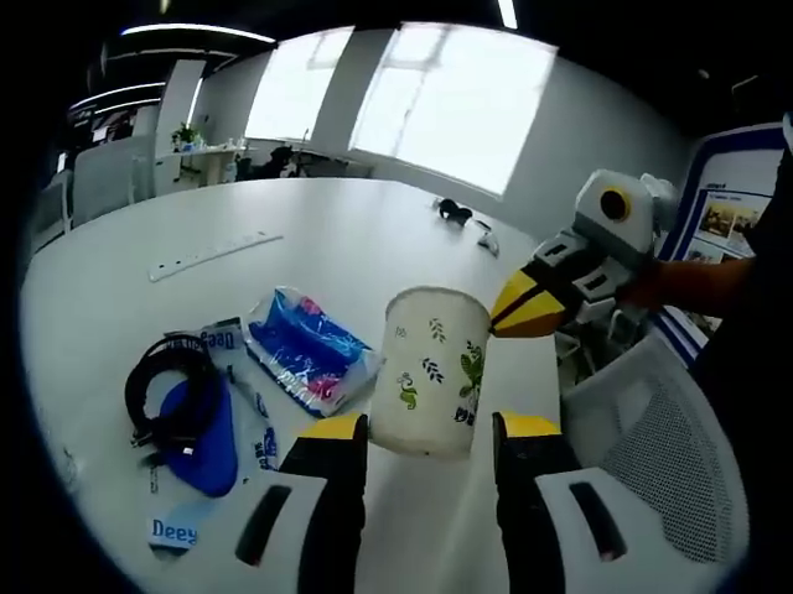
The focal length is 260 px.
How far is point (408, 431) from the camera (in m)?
0.10
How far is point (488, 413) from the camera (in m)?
0.26
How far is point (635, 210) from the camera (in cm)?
13.7
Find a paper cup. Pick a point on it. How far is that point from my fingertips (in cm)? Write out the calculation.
Where the fingertips would meet: pixel (416, 405), depth ≈ 12.4 cm
Paper cup: pixel (425, 401), depth ≈ 11.0 cm
Forward = object depth - fingertip depth = 11.0 - 12.4 = -1.4 cm
Right of the fingertips ≈ 0.4 cm
Down from the fingertips ≈ -0.8 cm
Distance = √(forward² + right² + down²) = √((-1.4)² + 0.4² + (-0.8)²) = 1.7 cm
